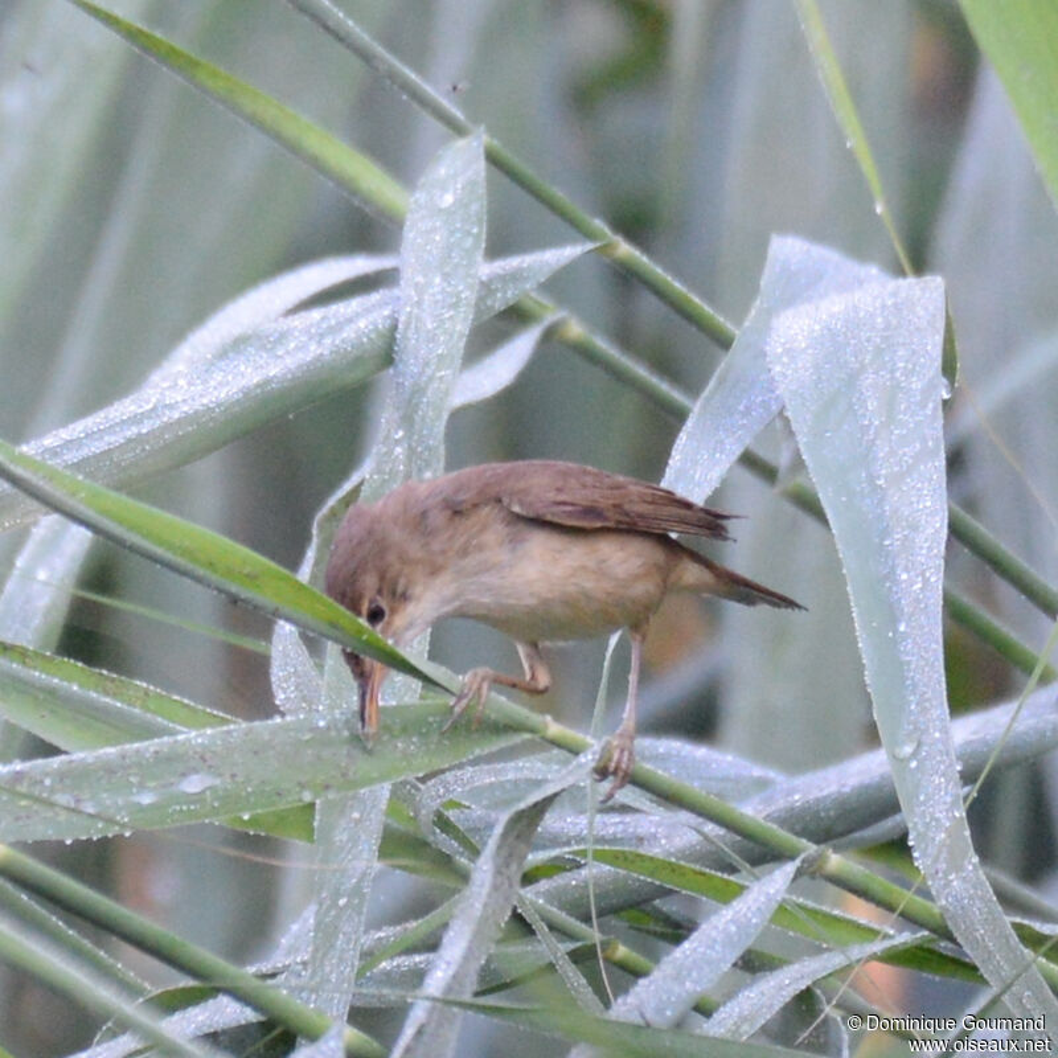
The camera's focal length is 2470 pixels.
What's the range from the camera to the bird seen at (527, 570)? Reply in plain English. 57 centimeters from the camera.
